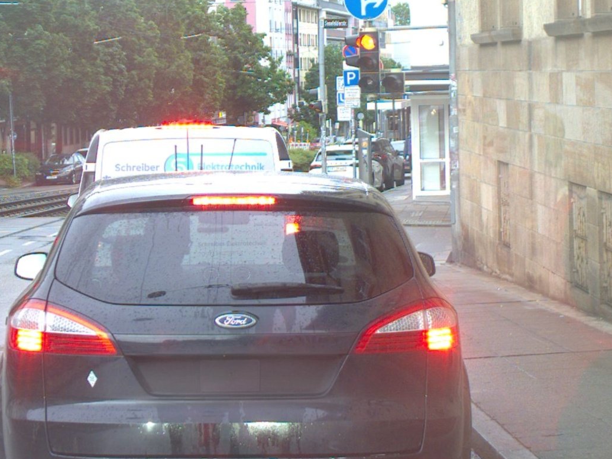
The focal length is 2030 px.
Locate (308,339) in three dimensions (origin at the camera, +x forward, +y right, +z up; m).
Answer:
(6.98, 0.01, -0.38)

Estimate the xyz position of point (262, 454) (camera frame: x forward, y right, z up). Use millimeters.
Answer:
(6934, -147, -764)

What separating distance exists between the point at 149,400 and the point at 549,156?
14.0 meters

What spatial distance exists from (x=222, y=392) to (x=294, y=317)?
1.17 ft

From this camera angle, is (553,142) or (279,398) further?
(553,142)

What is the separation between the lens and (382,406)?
7004mm

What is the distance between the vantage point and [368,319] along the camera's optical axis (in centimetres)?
705

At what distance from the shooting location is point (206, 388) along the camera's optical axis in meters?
6.99

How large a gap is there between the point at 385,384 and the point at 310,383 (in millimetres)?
291

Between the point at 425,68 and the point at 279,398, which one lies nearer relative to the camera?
the point at 279,398

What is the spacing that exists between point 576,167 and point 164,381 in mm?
12348

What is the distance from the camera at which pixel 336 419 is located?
6.97m

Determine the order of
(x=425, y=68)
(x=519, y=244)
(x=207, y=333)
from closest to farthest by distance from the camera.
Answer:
1. (x=207, y=333)
2. (x=519, y=244)
3. (x=425, y=68)

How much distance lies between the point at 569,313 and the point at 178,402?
11193 mm

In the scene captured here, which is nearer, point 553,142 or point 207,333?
point 207,333

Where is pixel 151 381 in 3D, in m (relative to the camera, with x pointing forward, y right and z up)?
(7.00, -0.54, -0.52)

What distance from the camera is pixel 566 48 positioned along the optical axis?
19.3 metres

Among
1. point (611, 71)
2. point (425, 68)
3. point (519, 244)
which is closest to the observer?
point (611, 71)

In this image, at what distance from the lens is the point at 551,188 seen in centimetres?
2045

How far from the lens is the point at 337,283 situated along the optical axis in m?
6.98

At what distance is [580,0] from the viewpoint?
1873cm

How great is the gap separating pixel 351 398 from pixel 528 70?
49.1ft

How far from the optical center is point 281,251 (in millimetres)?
7035
